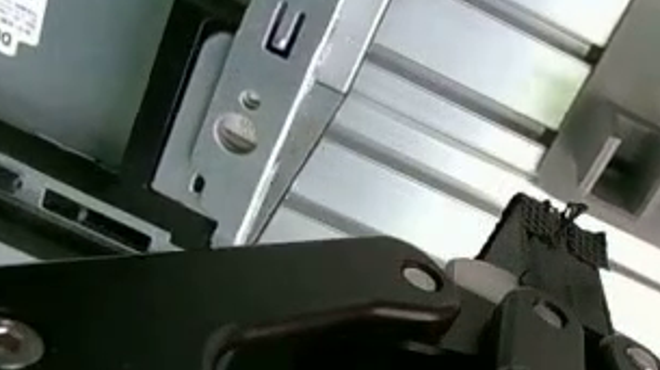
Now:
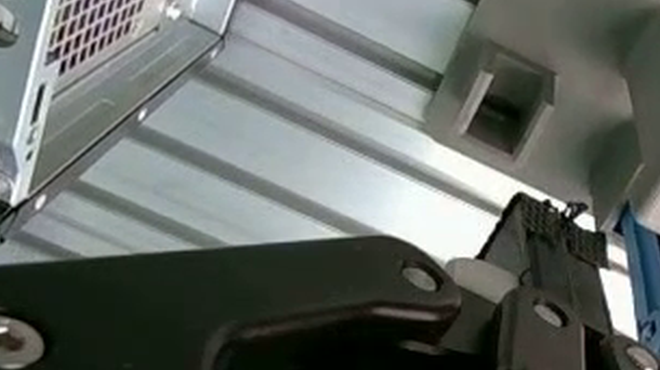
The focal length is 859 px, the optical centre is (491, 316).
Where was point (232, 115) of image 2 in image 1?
[347, 168]
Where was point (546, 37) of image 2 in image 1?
out of view
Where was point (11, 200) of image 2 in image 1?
hidden
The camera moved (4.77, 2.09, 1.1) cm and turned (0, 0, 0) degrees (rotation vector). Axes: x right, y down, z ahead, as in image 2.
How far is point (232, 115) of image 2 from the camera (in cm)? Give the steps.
Same point in image 1: (347, 168)
Lens distortion: small
Corrected for the turn = (347, 168) rotated by (0, 0, 0) degrees = (347, 168)
Disparity in x = 347 - 232 = 115 px
Pixels from centre = 347 - 491 = -144 px
Depth = (focal length * move right - pixels from centre * move ahead) / disparity = (859 * 4.77 - (-144) * 1.1) / 115 = (4097.43 - (-158.4)) / 115 = 4255.83 / 115 = 37.0 cm
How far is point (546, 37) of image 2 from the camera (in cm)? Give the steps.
Same point in image 1: out of view, so can't triangulate
Estimated depth ≈ 33.8 cm
